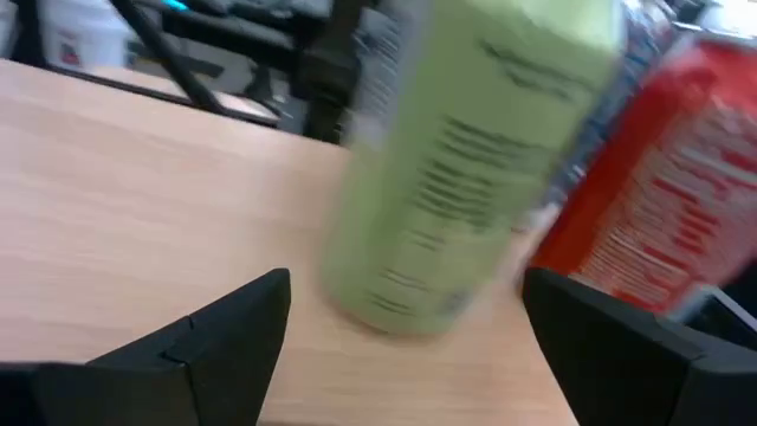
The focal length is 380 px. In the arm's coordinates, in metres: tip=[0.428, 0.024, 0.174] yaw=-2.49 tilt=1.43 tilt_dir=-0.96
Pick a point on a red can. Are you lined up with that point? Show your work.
Red can: pixel (653, 234)
Where the gripper would land if it went straight down: (369, 375)
Gap right in the image ≈ 0.088 m
Gap up in the image ≈ 0.032 m
Image right, in the arm's axes = (cos(yaw), sin(yaw)) = (cos(-2.49), sin(-2.49)) = (-0.795, -0.606)
Image up, in the arm's axes = (-sin(yaw), cos(yaw)) = (0.606, -0.795)
Move = gap right × image right + gap up × image up = 0.088 × (-0.795, -0.606) + 0.032 × (0.606, -0.795) = (-0.051, -0.079) m
Target = tip + move = (0.428, 0.024) + (-0.051, -0.079) = (0.377, -0.055) m
Length of the move = √((-0.051)² + (-0.079)²) = 0.094 m
Lined up (within 0.02 m)? 0.094 ≥ 0.02, so no
